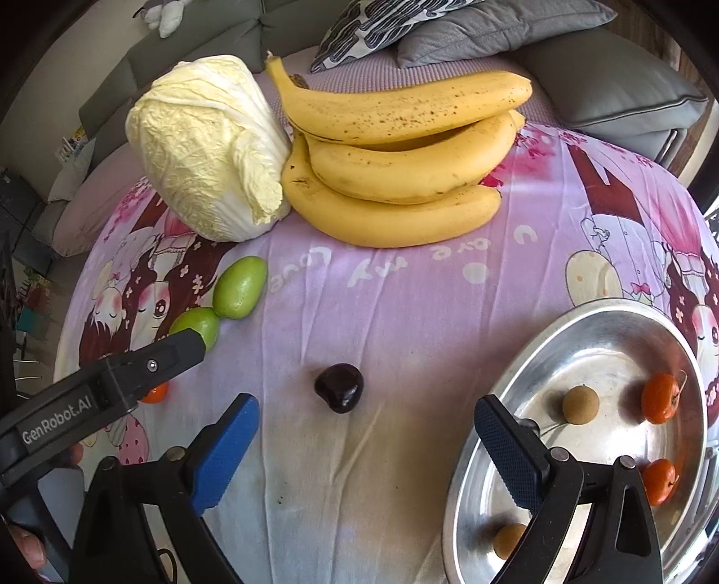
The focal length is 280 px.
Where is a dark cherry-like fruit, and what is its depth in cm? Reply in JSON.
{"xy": [338, 387], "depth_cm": 16.0}
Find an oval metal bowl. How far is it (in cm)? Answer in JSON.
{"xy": [598, 333], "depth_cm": 13.6}
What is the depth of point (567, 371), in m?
0.146
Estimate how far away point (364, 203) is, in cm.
18.8
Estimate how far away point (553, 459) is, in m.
0.061
